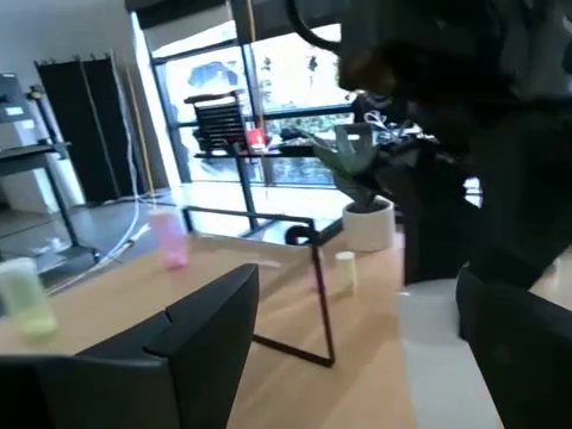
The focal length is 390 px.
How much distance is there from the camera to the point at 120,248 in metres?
3.52

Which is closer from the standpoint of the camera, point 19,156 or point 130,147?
point 19,156

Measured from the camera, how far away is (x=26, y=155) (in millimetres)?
3088

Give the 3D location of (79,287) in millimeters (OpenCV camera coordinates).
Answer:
(-203, 73, 402)

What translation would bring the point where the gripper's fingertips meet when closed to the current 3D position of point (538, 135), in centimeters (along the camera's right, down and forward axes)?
(6.3, -4.7, 1.3)

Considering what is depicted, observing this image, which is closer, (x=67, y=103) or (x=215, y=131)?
(x=215, y=131)

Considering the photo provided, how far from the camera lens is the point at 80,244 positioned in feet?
11.39

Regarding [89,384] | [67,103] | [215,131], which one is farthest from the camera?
[67,103]

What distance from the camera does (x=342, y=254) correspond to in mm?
566

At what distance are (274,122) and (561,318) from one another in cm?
407.5

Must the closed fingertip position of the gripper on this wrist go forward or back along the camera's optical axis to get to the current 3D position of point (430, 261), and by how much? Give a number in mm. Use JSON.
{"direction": "forward", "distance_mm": 65}

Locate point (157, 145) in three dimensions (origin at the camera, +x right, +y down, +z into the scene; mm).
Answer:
(-1567, -847, 4965)

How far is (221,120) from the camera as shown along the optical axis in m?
2.65

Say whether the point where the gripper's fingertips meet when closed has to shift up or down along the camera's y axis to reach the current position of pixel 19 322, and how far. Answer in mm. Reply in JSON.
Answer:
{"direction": "down", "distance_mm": 64}

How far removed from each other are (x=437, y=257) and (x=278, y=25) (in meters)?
3.97

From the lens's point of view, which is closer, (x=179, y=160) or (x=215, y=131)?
(x=215, y=131)

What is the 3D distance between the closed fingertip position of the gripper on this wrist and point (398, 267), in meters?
0.55

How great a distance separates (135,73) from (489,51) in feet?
16.72

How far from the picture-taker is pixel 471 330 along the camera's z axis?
0.296ft

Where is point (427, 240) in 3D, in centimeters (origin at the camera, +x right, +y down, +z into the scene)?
(6.8, 1.2, 17.8)

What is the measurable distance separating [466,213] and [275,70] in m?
3.96

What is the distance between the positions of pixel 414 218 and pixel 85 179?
16.505ft

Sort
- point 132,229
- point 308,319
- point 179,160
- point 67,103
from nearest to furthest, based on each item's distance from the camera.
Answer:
point 308,319 < point 132,229 < point 67,103 < point 179,160

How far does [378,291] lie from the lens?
571mm

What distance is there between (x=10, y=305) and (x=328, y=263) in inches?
18.52

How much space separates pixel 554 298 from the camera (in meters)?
0.47

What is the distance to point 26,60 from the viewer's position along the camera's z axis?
4.07 m
